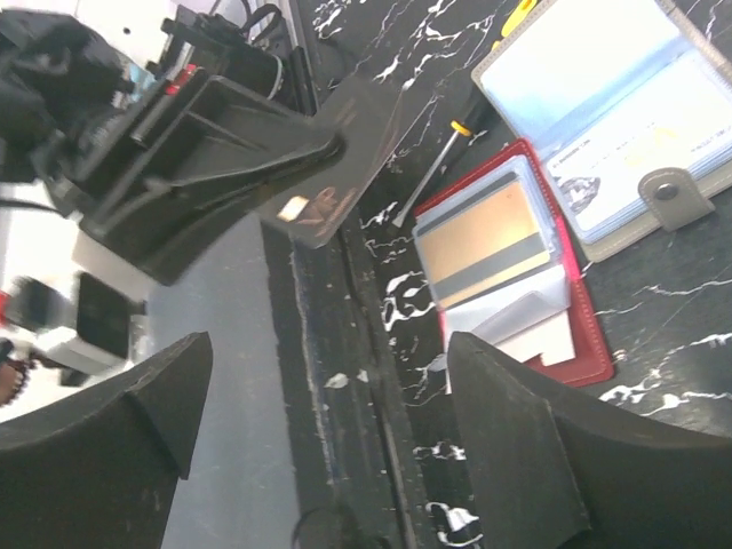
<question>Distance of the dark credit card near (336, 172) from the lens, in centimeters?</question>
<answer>22.0 centimeters</answer>
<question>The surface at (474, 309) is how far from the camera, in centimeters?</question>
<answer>33.5 centimeters</answer>
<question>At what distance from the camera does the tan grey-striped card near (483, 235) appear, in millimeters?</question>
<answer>329 millimeters</answer>
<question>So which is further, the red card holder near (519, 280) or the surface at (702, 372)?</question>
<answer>The red card holder near (519, 280)</answer>
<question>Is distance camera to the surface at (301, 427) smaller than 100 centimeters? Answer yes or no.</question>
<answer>Yes</answer>
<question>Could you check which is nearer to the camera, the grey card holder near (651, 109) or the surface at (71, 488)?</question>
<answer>The surface at (71, 488)</answer>
